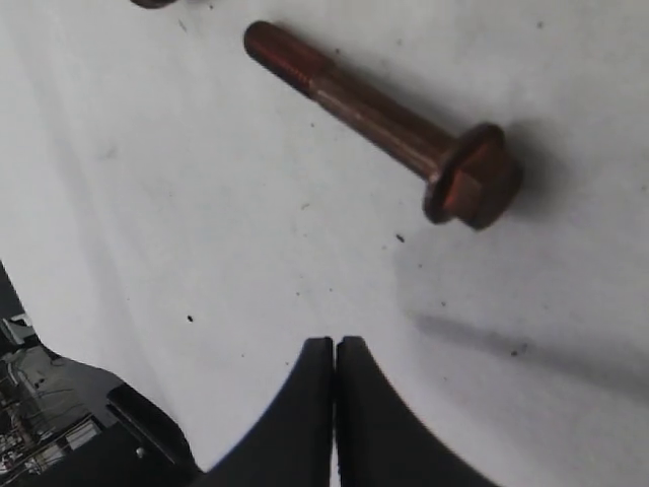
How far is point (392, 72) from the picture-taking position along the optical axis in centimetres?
10.5

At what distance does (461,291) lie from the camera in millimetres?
115

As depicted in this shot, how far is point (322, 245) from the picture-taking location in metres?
0.14

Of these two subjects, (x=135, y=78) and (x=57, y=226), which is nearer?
(x=135, y=78)

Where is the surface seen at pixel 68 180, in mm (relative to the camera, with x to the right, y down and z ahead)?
(-150, -24, 287)

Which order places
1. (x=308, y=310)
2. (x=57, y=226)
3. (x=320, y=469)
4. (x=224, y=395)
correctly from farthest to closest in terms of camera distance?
(x=57, y=226), (x=224, y=395), (x=308, y=310), (x=320, y=469)

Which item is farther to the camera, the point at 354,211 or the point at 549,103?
the point at 354,211

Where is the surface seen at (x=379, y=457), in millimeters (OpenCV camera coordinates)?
(7, 32, 68)

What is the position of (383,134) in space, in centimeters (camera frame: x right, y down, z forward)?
(1.1, -1.7, 9.9)

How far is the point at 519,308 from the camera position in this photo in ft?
0.34

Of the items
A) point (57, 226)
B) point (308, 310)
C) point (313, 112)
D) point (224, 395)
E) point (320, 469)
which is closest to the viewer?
point (320, 469)

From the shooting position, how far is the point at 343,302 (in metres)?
0.15

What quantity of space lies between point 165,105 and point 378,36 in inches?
3.94

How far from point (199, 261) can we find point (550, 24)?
6.40 inches

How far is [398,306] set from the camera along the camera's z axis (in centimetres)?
13.2

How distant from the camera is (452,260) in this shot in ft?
0.37

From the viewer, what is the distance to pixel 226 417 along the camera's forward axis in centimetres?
25.3

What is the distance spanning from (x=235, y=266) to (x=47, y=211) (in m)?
0.23

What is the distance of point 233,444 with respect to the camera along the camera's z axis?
261 millimetres

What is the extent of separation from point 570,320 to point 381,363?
0.203 ft

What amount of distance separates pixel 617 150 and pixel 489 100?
0.076ft

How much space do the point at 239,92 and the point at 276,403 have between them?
93mm
